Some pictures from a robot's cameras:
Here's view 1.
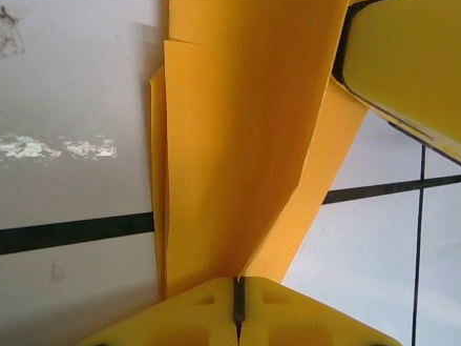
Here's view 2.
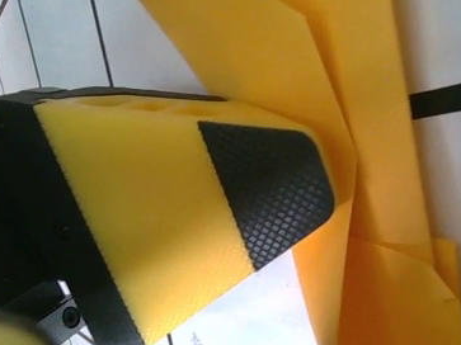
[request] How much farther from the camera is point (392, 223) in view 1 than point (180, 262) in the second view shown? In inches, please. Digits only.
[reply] 2.3
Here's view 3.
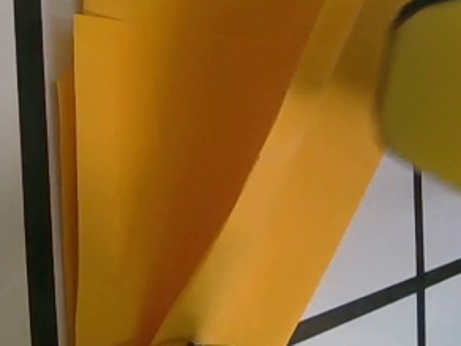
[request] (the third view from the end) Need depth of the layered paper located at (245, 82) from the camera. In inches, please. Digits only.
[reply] 3.4
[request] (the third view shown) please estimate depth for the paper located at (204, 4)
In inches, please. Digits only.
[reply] 3.8
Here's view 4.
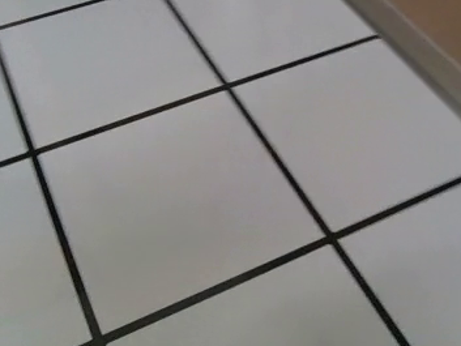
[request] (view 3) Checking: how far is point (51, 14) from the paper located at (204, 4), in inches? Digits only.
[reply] 1.0
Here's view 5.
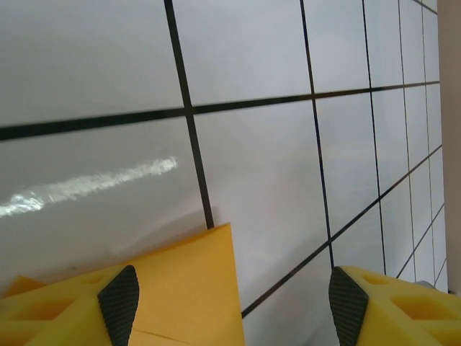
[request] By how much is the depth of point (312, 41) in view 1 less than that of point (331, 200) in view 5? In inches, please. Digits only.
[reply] 4.8
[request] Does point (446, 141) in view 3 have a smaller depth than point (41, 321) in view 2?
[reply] Yes
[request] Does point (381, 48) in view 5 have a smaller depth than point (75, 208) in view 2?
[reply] No
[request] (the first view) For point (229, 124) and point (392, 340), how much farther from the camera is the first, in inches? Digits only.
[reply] 0.8
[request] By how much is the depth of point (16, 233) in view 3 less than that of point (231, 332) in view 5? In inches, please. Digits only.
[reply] 2.1
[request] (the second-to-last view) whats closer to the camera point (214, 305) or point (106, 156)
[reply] point (214, 305)
